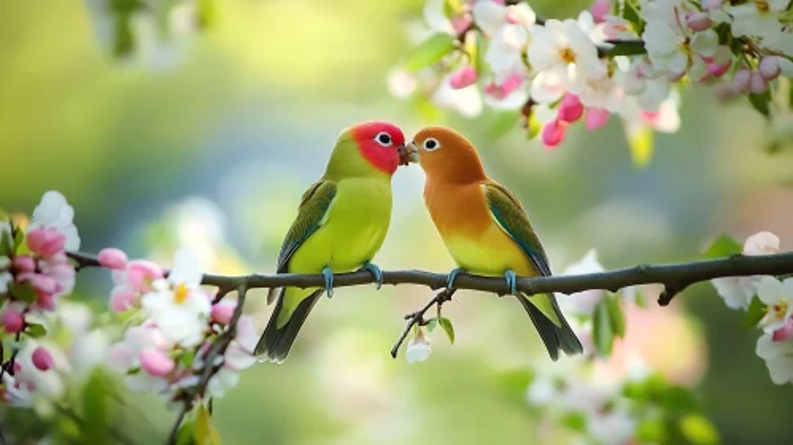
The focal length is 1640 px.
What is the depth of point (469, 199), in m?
0.92
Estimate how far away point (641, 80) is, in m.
0.86
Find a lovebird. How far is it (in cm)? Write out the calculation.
Location: (334, 228)
Opposite edges: (267, 358), (388, 126)
Span in the image = √((388 - 267)² + (358 - 126)²) = 262 px
Actual span ≈ 14.5 cm
Depth = focal length × actual span / span in the image = 1640 × 14.5 / 262 = 90.8 cm
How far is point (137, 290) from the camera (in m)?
0.87
